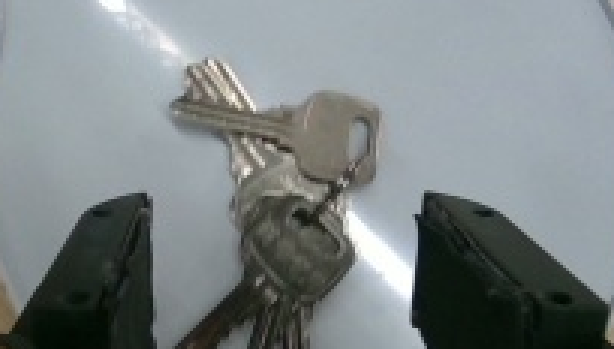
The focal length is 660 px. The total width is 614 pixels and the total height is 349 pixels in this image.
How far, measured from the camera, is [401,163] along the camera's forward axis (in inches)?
6.74

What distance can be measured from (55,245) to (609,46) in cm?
15.0

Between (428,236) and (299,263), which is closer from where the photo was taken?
(428,236)

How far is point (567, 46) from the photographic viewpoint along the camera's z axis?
17.9 cm

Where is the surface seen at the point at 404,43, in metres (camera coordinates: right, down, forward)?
(0.025, -0.034, 0.177)

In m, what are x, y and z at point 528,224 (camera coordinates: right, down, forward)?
(0.055, 0.013, 0.171)

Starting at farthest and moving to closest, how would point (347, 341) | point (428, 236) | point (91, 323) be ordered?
point (347, 341) → point (428, 236) → point (91, 323)

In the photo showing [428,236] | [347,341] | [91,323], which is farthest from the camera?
[347,341]

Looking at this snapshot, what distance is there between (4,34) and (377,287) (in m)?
0.115

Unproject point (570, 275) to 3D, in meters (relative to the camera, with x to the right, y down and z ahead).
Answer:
(0.030, 0.012, 0.079)

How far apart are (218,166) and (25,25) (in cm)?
6.3

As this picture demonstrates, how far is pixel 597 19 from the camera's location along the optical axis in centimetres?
18.1

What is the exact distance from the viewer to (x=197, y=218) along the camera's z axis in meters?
0.163

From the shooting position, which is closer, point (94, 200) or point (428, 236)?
point (428, 236)

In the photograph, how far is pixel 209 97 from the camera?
0.555ft

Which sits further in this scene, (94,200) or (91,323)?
(94,200)

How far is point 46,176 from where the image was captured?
160 mm

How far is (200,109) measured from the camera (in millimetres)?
167

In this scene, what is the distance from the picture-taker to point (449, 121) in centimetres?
17.4

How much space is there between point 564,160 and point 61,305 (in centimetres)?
14.1

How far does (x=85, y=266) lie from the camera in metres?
0.077
